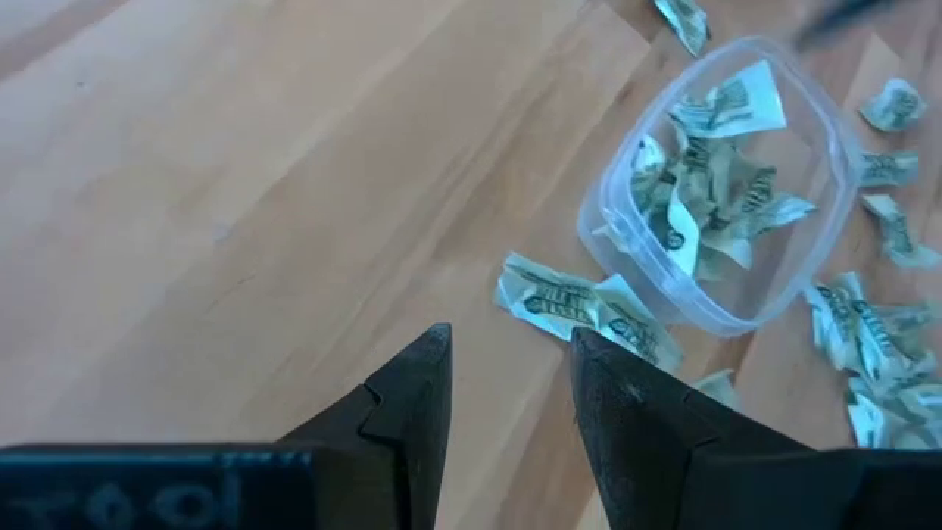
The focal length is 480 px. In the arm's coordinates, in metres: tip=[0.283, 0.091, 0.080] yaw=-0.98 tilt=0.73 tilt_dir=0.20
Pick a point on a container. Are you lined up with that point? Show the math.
Container: at (802, 140)
Where the gripper would land if lowered straight down: (432, 383)
Error right in the image ≈ 0.232 m
Error up in the image ≈ 0.152 m
Image right, in the arm's axes = (cos(yaw), sin(yaw)) = (cos(-0.98), sin(-0.98)) = (0.557, -0.830)
Image up, in the arm's axes = (-sin(yaw), cos(yaw)) = (0.830, 0.557)
Move = error right · image right + error up · image up = 0.232 · (0.557, -0.830) + 0.152 · (0.830, 0.557) = (0.255, -0.108) m
Goal = tip + move = (0.283, 0.091) + (0.255, -0.108) = (0.538, -0.017) m
Distance to move = √(0.255² + (-0.108)²) = 0.277 m
Lined up (within 0.02 m)? 0.277 ≥ 0.02, so no
